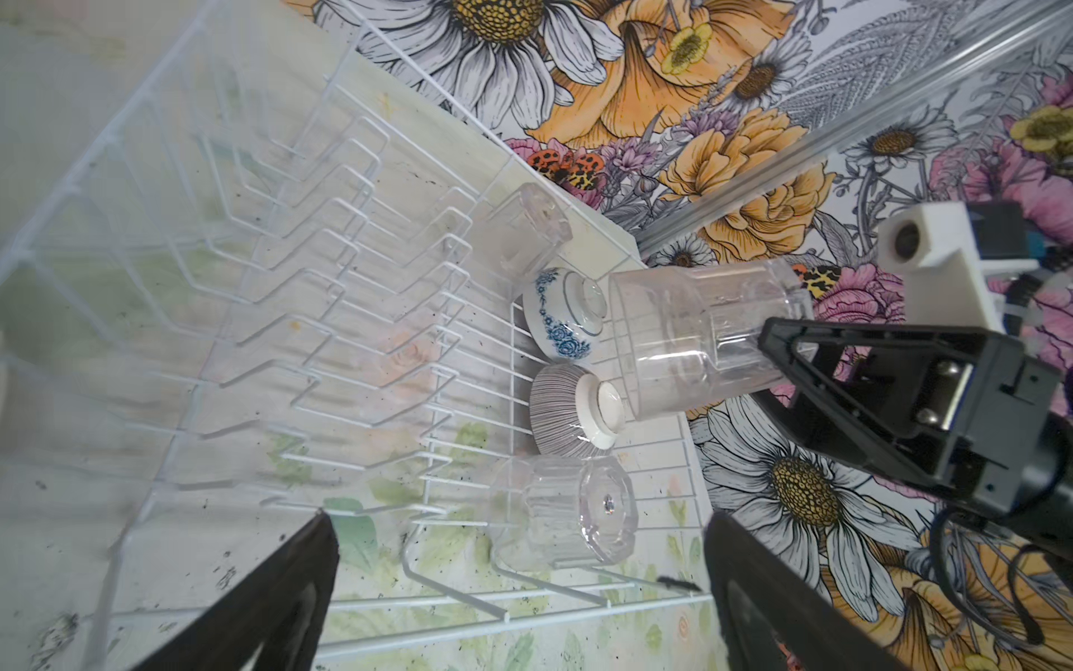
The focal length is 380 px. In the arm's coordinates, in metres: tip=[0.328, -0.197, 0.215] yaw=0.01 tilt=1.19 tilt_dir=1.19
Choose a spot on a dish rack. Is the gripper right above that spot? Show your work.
Dish rack: pixel (266, 341)
Where the gripper would land: (273, 565)
Error right in the picture ~ -0.043 m
Error up in the picture ~ 0.120 m
Picture right, in the arm's axes = (cos(yaw), sin(yaw)) = (cos(0.01), sin(0.01)) = (1.000, 0.010)
Picture up, in the arm's axes = (-sin(yaw), cos(yaw)) = (-0.010, 1.000)
Move = error right * picture right + error up * picture up = -0.043 * (1.000, 0.010) + 0.120 * (-0.010, 1.000) = (-0.044, 0.120) m
New position = tip + move = (0.328, -0.197) + (-0.044, 0.120) = (0.284, -0.077) m
Distance to move = sqrt((-0.044)**2 + 0.120**2) = 0.128 m
Lined up (within 0.02 m)? 0.128 >= 0.02, so no
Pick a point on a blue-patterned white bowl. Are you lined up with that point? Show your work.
Blue-patterned white bowl: pixel (564, 303)
Where the gripper would land: (273, 565)
Error right in the picture ~ 0.189 m
Error up in the picture ~ 0.224 m
Picture right, in the arm's axes = (cos(yaw), sin(yaw)) = (cos(0.01), sin(0.01)) = (1.000, 0.010)
Picture up, in the arm's axes = (-sin(yaw), cos(yaw)) = (-0.010, 1.000)
Move = error right * picture right + error up * picture up = 0.189 * (1.000, 0.010) + 0.224 * (-0.010, 1.000) = (0.187, 0.226) m
New position = tip + move = (0.328, -0.197) + (0.187, 0.226) = (0.515, 0.029) m
Distance to move = sqrt(0.187**2 + 0.226**2) = 0.293 m
Lined up (within 0.02 m)? 0.293 >= 0.02, so no
